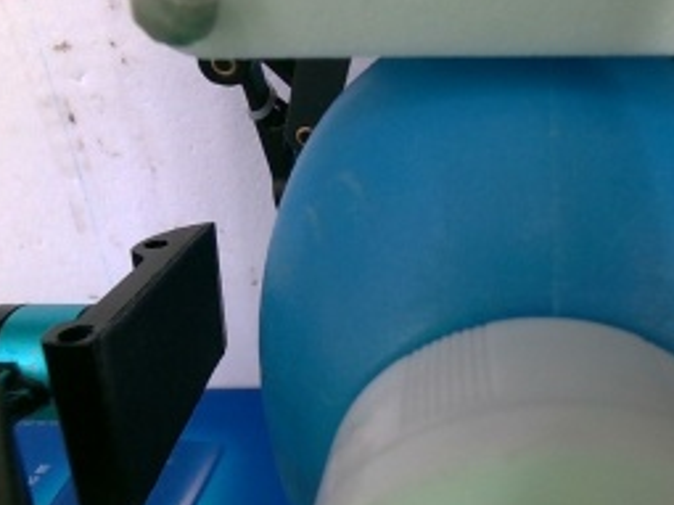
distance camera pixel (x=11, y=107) 28.1 cm
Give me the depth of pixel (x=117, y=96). 27.2 cm
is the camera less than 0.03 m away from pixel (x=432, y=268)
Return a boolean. false
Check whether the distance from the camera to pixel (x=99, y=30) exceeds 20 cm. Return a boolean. true
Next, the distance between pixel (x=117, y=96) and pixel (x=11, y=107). 5.2 cm
